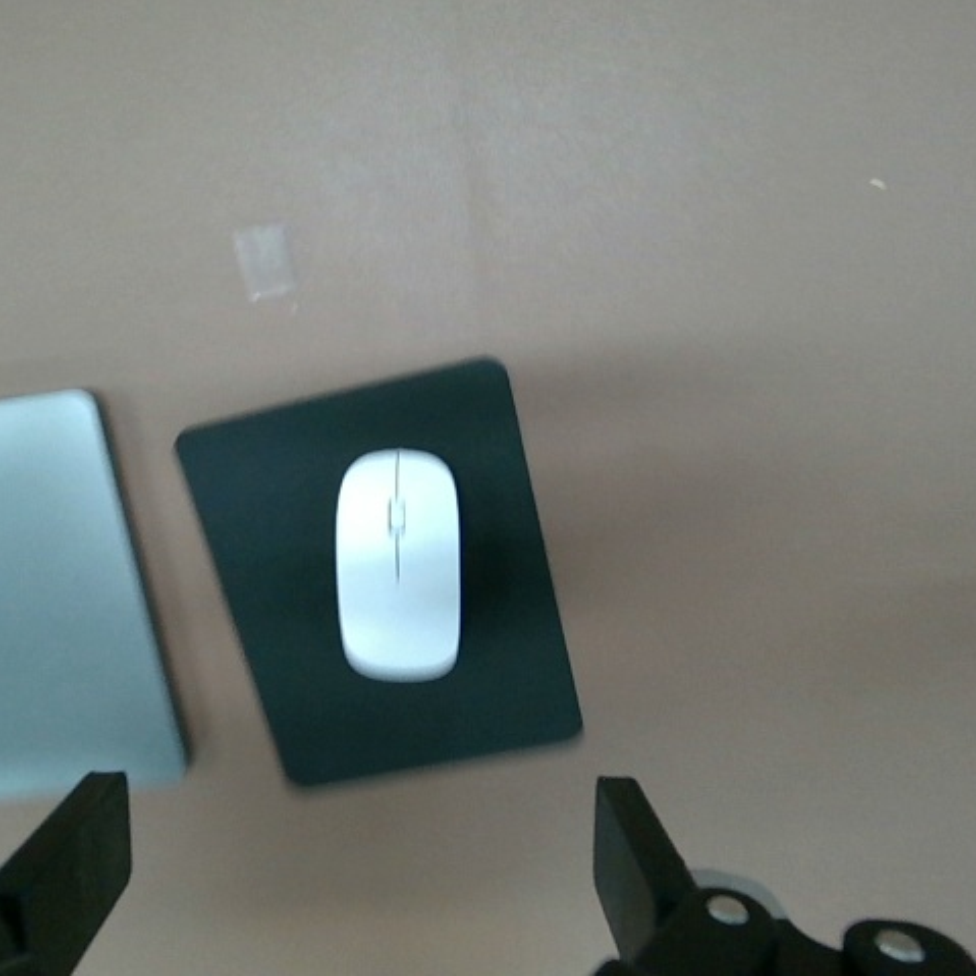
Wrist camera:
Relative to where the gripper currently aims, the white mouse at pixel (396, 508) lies zero centimetres to the right and four centimetres up.
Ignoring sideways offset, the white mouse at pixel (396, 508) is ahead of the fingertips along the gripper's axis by twenty-one centimetres.
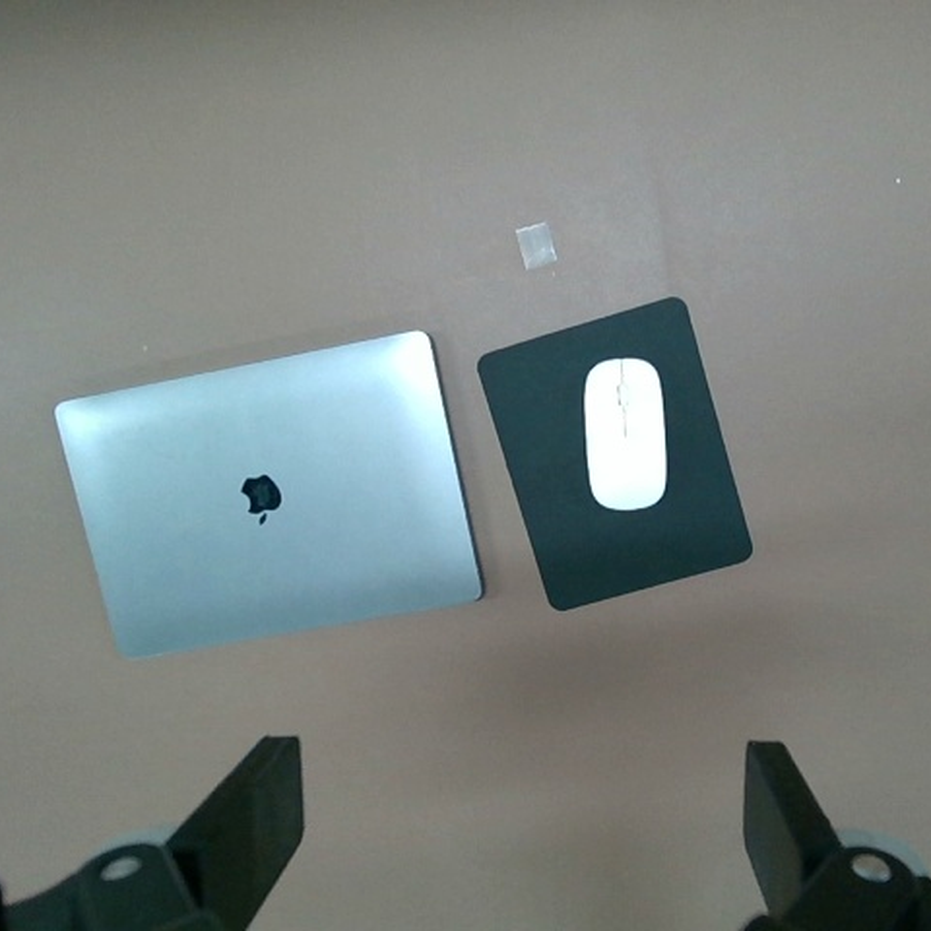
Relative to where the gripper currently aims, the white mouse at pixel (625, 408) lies five centimetres to the right and eight centimetres up.
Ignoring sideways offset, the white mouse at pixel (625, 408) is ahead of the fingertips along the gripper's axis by forty-one centimetres.
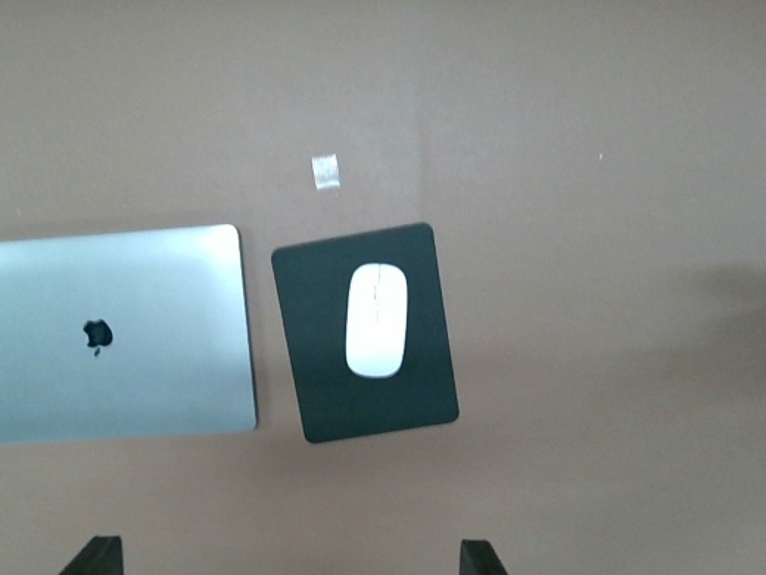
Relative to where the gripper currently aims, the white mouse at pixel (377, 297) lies six centimetres to the right and seven centimetres up.
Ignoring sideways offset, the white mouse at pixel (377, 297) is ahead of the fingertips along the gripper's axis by forty-one centimetres.
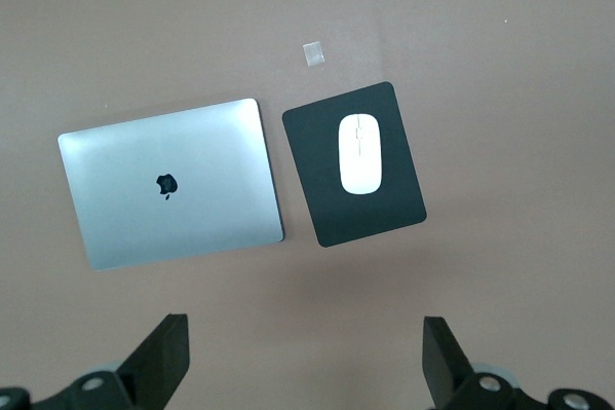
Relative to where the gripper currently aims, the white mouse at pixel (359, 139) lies five centimetres to the right and eight centimetres up.
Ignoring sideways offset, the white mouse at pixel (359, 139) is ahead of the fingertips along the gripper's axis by forty-one centimetres.
